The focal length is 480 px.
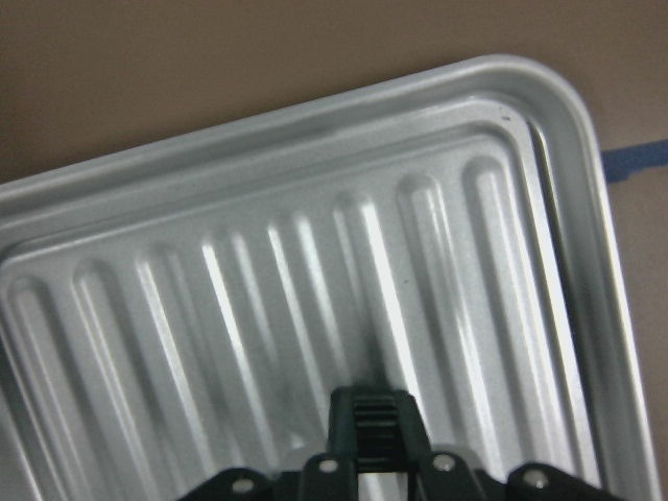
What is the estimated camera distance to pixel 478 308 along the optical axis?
15.3 cm

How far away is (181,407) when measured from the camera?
0.508 ft

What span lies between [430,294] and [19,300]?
0.417 feet

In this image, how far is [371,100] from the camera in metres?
0.14

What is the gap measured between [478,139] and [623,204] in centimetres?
5.3

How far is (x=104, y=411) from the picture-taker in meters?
0.15

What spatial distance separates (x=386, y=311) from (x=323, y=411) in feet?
0.13

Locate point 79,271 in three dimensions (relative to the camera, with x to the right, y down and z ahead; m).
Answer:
(-0.078, 0.006, 0.148)

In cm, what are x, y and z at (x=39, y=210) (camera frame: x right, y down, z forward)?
(-8.8, -1.3, 14.4)

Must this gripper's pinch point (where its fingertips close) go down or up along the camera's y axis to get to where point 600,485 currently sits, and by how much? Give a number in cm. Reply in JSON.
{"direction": "down", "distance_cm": 2.2}

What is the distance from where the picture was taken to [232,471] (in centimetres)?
10.8

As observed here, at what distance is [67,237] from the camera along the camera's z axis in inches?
5.77

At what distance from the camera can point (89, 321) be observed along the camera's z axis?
0.15 metres

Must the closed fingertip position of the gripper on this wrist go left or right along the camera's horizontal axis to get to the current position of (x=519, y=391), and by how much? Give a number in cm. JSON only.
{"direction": "right", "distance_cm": 4.8}

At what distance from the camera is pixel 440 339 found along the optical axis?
0.15 m

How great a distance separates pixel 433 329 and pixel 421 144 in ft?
0.19

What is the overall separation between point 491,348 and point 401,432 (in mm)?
43

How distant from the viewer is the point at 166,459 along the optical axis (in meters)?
0.16

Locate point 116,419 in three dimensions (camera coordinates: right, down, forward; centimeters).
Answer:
(-7.0, 5.3, 15.5)

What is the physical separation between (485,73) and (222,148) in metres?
0.08

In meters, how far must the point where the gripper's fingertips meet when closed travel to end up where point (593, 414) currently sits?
0.07

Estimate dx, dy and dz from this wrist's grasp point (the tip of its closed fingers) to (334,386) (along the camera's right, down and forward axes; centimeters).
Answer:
(-1.2, -1.5, -0.5)
